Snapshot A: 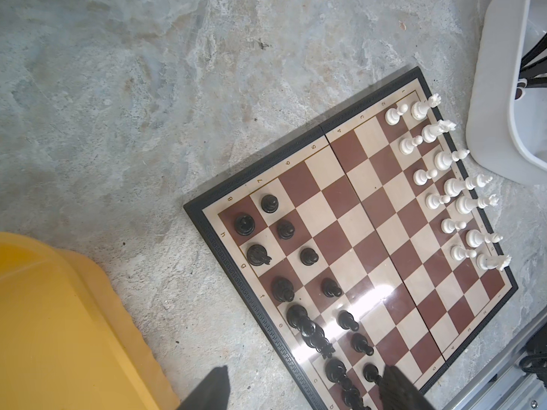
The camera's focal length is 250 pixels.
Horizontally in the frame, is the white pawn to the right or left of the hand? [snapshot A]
Right.
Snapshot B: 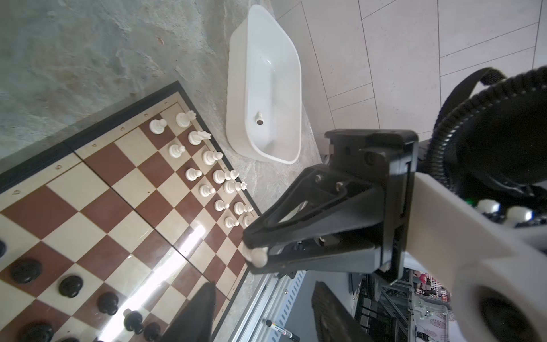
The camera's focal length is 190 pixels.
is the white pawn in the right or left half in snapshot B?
Left.
